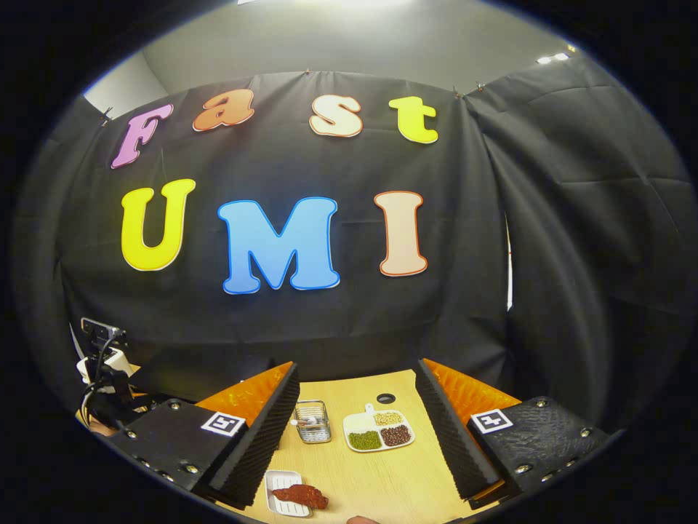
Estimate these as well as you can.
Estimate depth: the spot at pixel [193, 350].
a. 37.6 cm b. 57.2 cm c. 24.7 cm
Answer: b. 57.2 cm
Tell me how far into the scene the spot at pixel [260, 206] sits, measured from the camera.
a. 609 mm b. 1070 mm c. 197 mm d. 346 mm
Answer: a. 609 mm
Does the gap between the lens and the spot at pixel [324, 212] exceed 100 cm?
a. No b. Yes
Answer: a. No
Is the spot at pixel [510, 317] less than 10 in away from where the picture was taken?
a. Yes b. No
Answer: b. No
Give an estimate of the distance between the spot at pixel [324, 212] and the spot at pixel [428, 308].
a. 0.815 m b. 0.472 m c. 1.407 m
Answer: b. 0.472 m
